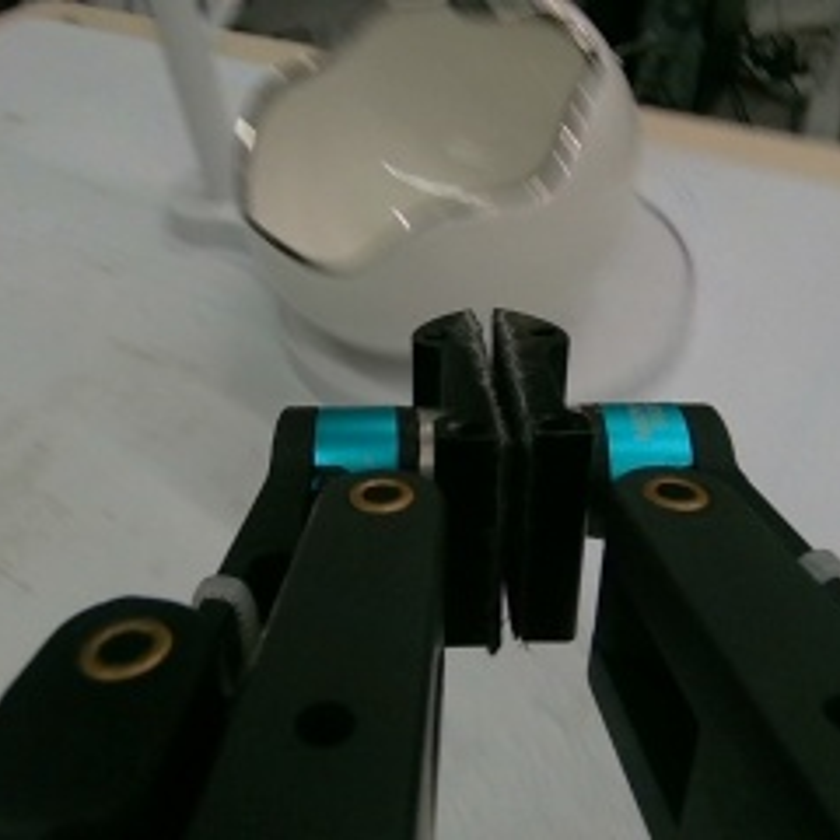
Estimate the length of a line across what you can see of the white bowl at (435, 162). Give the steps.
Real size ≈ 13.0 cm
Opposite edges: (239, 185), (630, 173)
Size in pixels = √((630 − 239)² + (185 − 173)²) = 391 px
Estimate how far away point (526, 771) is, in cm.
18.8
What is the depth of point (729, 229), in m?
0.34
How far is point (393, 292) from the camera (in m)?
0.22
